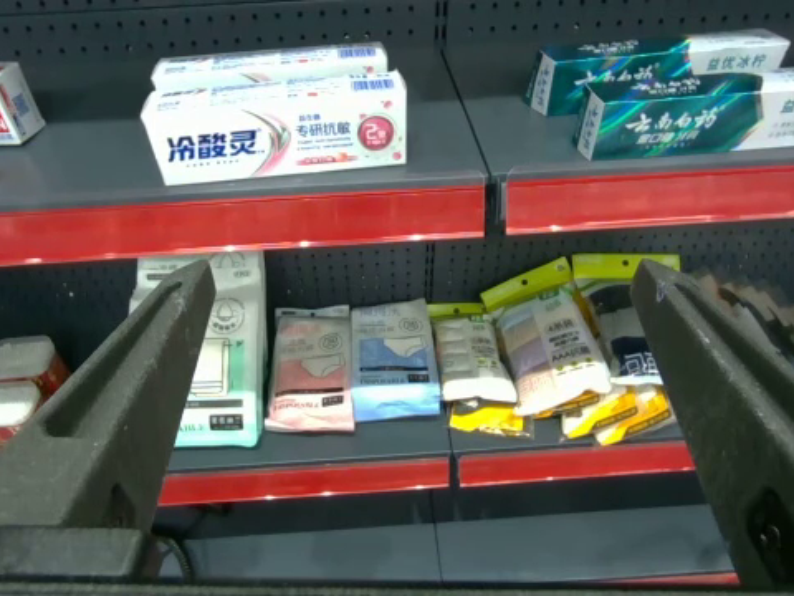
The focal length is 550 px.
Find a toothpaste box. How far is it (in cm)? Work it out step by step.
Location: (632, 60)
Endpoints: (530, 82), (779, 62)
Size in the image = sqrt((779 - 530)**2 + (82 - 62)**2) = 250 px
Real size ~ 22.1 cm
Distance = focal length * real size / size in the image = 550 * 22.1 / 250 = 48.6 cm
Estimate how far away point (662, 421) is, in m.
0.68
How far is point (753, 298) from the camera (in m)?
0.85
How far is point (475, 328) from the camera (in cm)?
82.1
